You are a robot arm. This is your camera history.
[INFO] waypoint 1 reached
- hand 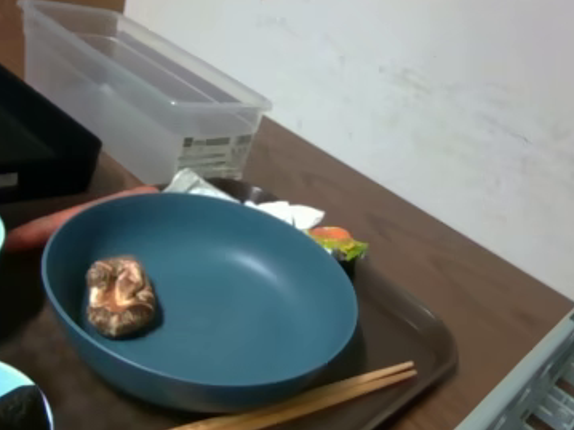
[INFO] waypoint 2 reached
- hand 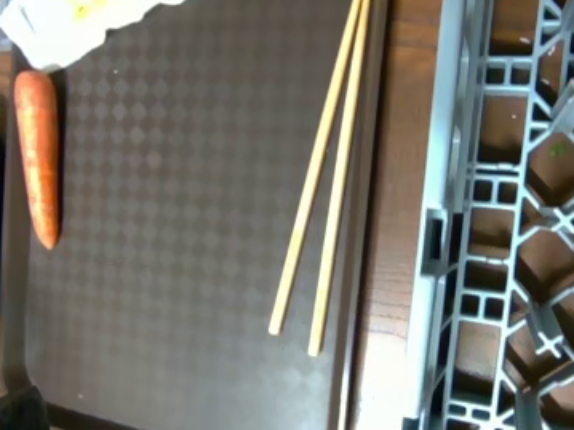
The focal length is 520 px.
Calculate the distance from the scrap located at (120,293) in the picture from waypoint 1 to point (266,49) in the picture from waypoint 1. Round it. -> 57 cm
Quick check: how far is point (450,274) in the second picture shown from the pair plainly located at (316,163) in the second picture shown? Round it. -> 11 cm
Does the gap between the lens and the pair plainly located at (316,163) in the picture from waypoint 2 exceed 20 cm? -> Yes
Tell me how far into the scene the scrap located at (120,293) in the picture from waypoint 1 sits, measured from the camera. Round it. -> 34 cm
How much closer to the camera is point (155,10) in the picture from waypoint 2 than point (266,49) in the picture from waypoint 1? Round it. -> 42 cm
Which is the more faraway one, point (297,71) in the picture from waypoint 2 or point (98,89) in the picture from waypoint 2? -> Point (98,89) in the picture from waypoint 2
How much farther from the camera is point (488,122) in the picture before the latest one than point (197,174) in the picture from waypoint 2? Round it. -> 22 cm
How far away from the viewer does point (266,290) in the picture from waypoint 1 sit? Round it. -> 41 cm
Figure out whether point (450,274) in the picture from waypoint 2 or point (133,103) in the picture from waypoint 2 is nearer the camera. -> Point (450,274) in the picture from waypoint 2
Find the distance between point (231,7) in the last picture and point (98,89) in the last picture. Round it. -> 12 cm
